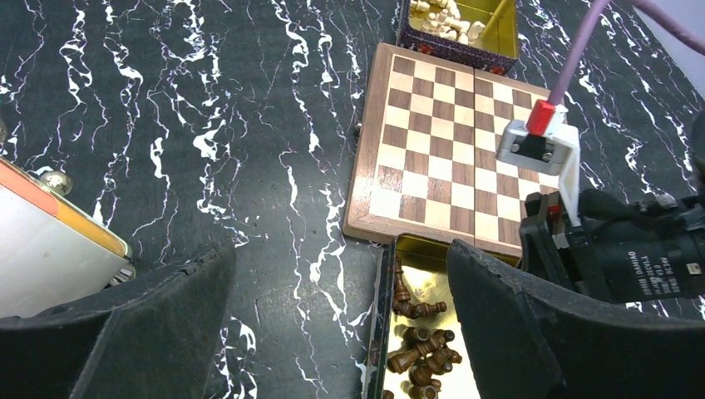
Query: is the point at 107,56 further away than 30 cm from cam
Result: yep
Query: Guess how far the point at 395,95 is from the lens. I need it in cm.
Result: 46.7 cm
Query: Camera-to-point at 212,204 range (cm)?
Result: 38.3 cm
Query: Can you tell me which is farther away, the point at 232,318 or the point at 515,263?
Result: the point at 515,263
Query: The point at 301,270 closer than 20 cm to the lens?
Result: nope
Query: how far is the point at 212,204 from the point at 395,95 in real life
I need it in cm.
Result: 26.4 cm
